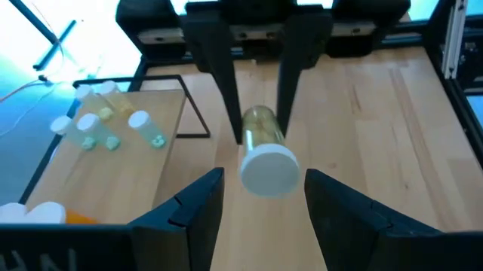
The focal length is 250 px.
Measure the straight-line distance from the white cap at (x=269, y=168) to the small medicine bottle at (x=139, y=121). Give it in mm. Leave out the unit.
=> 253
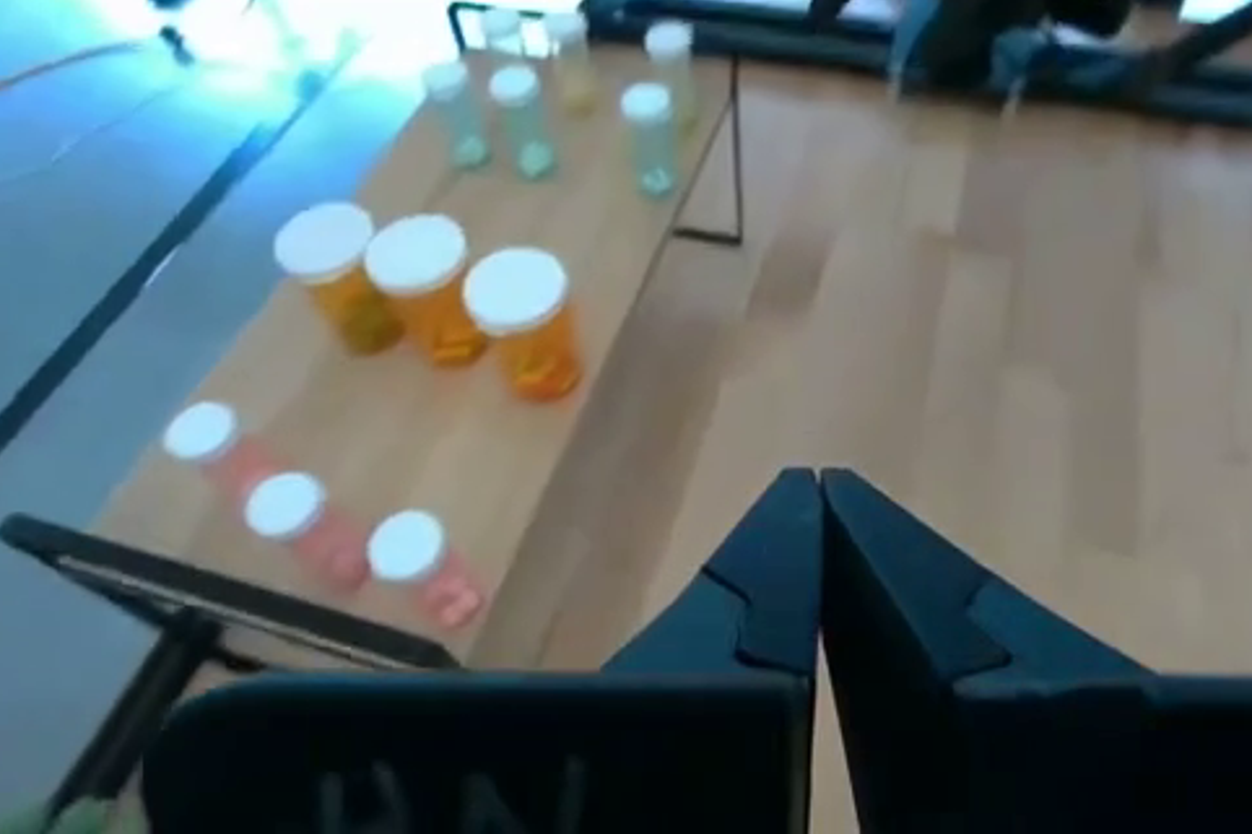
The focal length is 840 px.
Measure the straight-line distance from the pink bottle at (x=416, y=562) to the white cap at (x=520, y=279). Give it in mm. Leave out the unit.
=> 133
